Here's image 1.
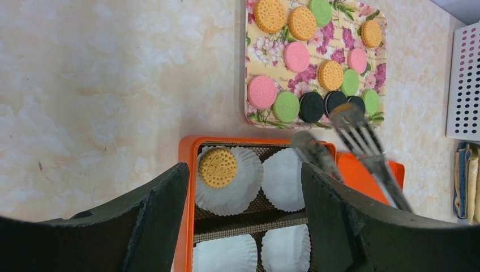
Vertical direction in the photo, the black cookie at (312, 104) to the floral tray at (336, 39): up.
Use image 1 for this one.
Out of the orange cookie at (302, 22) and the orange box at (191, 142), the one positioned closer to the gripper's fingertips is the orange box.
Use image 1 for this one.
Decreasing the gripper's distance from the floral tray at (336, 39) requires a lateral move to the right.
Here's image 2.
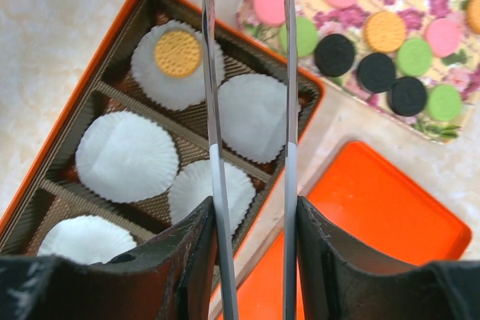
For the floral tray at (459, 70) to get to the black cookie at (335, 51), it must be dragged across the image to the left.
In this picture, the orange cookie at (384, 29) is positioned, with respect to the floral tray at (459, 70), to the left.
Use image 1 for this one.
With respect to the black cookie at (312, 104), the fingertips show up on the left side of the frame.
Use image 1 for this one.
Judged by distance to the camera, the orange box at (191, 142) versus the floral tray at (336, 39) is closer.
